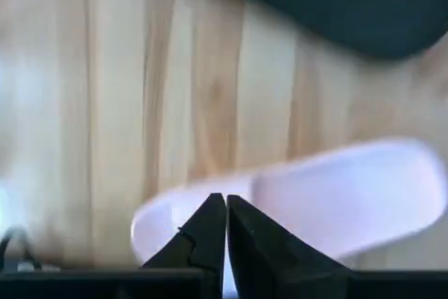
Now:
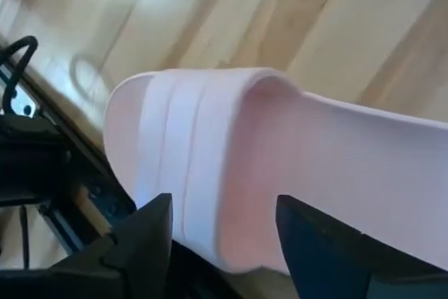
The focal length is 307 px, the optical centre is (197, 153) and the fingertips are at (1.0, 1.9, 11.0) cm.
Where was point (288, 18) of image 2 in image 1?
[219, 124]
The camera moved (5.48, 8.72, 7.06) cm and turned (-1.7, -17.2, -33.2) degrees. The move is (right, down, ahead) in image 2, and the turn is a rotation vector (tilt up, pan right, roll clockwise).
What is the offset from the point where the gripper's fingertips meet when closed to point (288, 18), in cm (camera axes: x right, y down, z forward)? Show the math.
Same point in image 1: (219, 124)
Lens distortion: small
Without the rotation = (219, 124) rotated by (1.7, 17.2, 33.2) degrees = (328, 158)
Parallax in y = 158 - 18 = 140 px
Pixels from centre = 158 - 153 = 5 px
Depth = (focal length * move down - pixels from centre * move ahead) / parallax = (307 * 8.72 - 5 * 7.06) / 140 = (2677.04 - 35.3) / 140 = 2641.74 / 140 = 18.9 cm
Right of the camera = (x - centre x) * depth / focal length = (288 - 197) * 18.9 / 307 = 5.6 cm
Down from the camera = (y - centre y) * depth / focal length = (18 - 153) * 18.9 / 307 = -8.3 cm
Offset = (right, down, depth) - fingertips = (5.6, -8.3, 18.9) - (1.0, 1.9, 11.0) = (4.6, -10.2, 7.9) cm
Between the fingers? no
